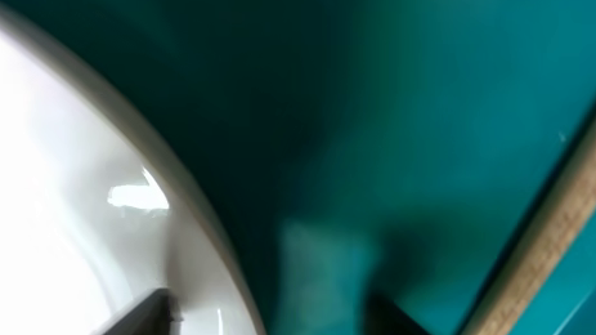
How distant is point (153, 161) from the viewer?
76mm

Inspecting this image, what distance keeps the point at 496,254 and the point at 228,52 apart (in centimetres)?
7.0

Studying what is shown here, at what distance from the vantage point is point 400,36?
0.073 metres

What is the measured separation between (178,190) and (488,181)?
0.200ft

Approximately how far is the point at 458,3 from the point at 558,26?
17 millimetres

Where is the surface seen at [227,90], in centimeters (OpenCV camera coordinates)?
(-1.3, -1.4, 7.8)

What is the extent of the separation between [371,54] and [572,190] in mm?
46

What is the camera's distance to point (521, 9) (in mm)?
71

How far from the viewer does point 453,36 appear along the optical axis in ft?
0.241

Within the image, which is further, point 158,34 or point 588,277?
point 588,277

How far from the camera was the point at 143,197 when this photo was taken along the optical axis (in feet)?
0.257

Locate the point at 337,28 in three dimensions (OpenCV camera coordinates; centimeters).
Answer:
(0.7, -2.4, 7.3)

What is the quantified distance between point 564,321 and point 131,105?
10.8cm

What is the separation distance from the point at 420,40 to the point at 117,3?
0.054 m

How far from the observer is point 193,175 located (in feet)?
0.275

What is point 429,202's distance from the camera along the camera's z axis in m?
0.088

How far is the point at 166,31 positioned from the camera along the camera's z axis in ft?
0.240

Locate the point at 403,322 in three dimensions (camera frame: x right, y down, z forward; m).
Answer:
(0.018, 0.027, 0.076)

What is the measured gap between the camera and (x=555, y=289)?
3.84 inches

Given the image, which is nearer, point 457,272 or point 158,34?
point 158,34
